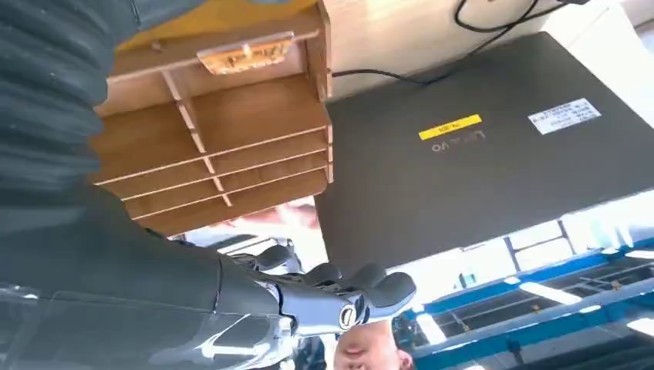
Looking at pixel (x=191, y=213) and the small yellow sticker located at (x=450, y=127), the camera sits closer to pixel (x=191, y=213).
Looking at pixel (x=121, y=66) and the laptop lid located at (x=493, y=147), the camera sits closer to pixel (x=121, y=66).
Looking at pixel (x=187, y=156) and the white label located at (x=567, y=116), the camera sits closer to pixel (x=187, y=156).
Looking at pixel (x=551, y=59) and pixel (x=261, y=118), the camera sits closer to pixel (x=261, y=118).
